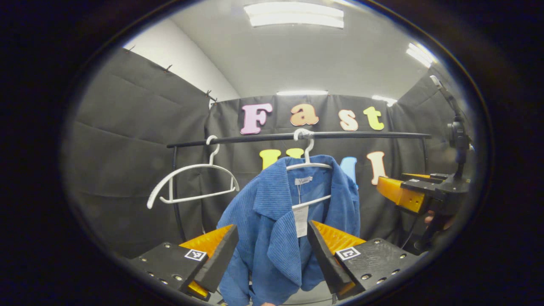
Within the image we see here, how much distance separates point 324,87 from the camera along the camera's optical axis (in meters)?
2.176

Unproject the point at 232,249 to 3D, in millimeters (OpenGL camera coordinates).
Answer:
(-39, -109, -101)

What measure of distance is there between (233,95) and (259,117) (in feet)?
5.467

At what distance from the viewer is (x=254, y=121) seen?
1.133 metres

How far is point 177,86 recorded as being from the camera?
828mm

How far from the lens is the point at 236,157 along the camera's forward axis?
3.490ft

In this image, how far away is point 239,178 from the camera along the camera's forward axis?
101.5cm

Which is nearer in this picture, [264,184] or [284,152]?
[264,184]

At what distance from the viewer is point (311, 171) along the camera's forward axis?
1.081 feet

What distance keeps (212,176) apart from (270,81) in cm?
224.1

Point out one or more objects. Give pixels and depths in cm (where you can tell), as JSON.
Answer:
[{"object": "blue corduroy jacket", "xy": [276, 229], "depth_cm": 19.4}, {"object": "empty white hanger", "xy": [191, 182]}, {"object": "black rail", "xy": [340, 136], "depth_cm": 31.2}]

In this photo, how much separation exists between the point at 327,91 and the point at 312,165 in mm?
2642

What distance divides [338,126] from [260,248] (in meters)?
1.137

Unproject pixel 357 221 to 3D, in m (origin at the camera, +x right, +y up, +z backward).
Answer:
(0.262, -0.229, -0.304)

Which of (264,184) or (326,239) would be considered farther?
(264,184)

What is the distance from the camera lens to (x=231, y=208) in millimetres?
206

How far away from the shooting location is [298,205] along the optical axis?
28.2cm
